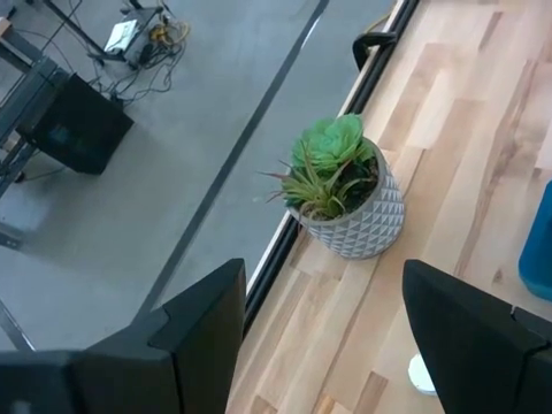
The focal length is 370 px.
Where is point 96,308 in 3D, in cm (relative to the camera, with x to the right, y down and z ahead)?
(-96.3, 54.6, 201.9)

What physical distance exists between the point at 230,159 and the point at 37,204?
5.535 feet

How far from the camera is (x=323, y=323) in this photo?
0.505 m

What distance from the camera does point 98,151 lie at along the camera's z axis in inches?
98.83

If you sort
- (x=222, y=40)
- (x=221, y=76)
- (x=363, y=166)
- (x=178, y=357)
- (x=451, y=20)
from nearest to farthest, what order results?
(x=178, y=357) < (x=363, y=166) < (x=451, y=20) < (x=221, y=76) < (x=222, y=40)

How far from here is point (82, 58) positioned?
11.036 ft

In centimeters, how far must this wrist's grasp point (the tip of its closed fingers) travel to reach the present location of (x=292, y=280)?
45.7

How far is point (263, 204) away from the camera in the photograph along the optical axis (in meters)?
1.776

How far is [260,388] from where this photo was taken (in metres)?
0.505

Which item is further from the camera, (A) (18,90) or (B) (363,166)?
(A) (18,90)

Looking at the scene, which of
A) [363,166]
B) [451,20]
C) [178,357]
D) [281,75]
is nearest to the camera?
[178,357]

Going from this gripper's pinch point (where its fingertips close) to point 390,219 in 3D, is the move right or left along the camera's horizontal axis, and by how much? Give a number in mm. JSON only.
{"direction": "right", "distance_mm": 129}

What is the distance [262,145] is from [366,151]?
1.578 meters

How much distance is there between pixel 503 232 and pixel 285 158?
1448 millimetres

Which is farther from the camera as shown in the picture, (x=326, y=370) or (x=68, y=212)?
(x=68, y=212)

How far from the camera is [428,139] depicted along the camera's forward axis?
1.818 ft

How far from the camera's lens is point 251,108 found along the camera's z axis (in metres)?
2.160

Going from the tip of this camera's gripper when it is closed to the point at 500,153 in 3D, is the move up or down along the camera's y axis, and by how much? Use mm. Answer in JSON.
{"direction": "up", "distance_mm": 93}

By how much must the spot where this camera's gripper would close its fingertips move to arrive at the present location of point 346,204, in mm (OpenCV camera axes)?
(66, -23, 314)

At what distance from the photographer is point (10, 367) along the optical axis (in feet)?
0.116

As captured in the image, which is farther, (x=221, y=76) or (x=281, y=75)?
(x=221, y=76)

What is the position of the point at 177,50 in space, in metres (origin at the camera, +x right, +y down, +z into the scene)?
(-0.743, -1.187, 2.850)

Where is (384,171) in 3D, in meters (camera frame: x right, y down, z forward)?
(0.125, -0.040, 0.425)

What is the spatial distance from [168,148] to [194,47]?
2.967ft

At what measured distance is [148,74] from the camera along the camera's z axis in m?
2.890

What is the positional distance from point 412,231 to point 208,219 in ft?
4.938

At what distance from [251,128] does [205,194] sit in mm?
449
